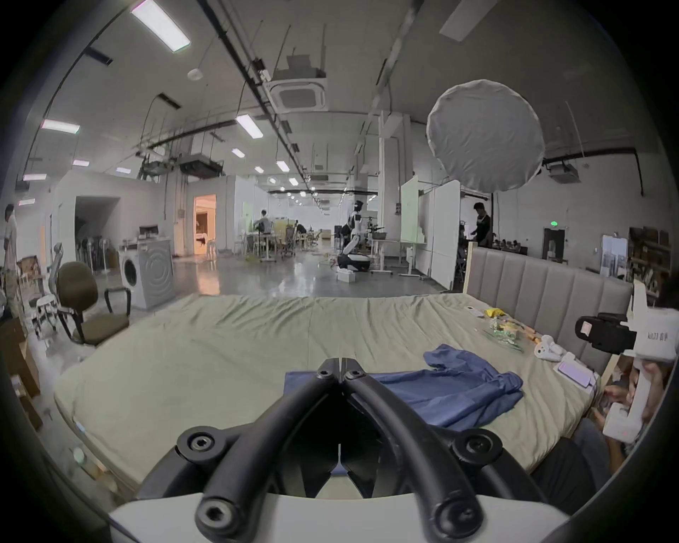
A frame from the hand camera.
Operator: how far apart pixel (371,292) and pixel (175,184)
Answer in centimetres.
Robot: Roughly 757.1 centimetres.
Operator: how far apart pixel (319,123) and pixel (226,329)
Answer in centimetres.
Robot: Roughly 772.4 centimetres.
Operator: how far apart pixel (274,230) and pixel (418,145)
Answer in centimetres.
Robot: Roughly 585.1 centimetres.
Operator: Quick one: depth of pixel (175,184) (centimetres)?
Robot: Depth: 519.2 centimetres.
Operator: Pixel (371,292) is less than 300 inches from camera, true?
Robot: yes
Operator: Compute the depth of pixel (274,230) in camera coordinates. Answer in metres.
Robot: About 6.297 metres from the camera.
